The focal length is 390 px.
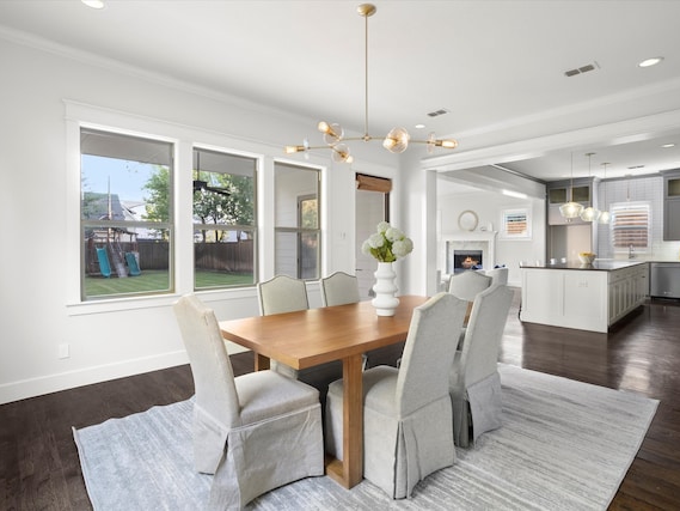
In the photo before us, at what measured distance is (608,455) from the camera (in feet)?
7.38

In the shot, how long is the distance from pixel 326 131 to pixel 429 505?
2.20m

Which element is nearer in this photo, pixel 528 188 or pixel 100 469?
pixel 100 469

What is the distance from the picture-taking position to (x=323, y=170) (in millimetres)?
5249

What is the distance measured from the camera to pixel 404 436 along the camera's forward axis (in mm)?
1894

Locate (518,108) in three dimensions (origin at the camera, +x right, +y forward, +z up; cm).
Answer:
(206, 453, 170)

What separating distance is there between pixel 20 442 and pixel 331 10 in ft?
11.2

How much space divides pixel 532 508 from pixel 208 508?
150 centimetres

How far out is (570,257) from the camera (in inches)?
377

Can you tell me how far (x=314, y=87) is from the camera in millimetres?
4038

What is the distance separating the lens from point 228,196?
4.53 meters

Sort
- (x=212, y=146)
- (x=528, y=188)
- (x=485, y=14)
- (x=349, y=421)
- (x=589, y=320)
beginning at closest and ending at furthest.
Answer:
(x=349, y=421), (x=485, y=14), (x=212, y=146), (x=589, y=320), (x=528, y=188)

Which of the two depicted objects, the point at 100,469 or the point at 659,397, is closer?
the point at 100,469

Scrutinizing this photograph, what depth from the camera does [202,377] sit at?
6.58 feet

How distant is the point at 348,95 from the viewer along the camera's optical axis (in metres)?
4.23

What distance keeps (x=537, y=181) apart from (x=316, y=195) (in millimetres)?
6446

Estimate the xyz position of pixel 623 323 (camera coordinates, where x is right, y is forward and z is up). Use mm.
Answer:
(4292, 5882, -1031)

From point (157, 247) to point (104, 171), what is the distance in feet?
2.71

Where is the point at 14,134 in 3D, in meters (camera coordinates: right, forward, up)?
(-2.50, 3.10, 0.93)

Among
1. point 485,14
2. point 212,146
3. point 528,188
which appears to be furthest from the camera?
point 528,188

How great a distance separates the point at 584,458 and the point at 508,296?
99 cm

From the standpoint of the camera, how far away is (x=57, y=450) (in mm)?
2385
